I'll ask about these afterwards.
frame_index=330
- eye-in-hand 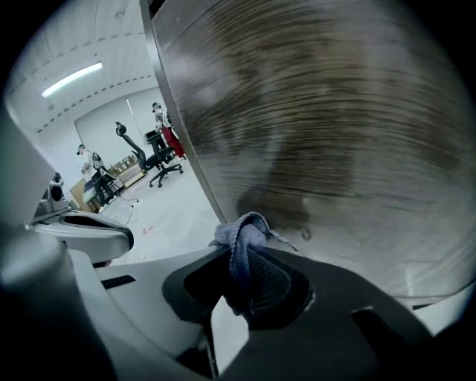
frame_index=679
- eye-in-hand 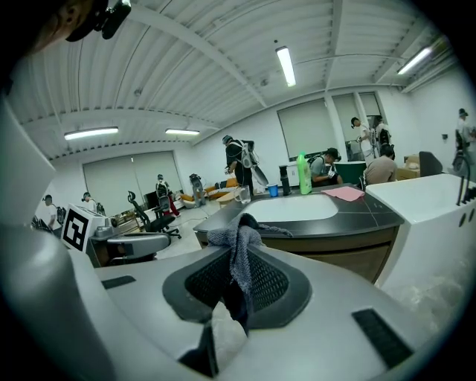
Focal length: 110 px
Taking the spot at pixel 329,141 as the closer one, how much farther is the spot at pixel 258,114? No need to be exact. 73cm
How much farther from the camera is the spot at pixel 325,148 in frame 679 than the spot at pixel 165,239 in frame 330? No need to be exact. 208cm
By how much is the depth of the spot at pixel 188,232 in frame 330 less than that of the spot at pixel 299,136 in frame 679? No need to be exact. 233cm
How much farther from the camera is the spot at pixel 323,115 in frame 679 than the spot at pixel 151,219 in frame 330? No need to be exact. 161cm
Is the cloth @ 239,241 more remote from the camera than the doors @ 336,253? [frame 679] no
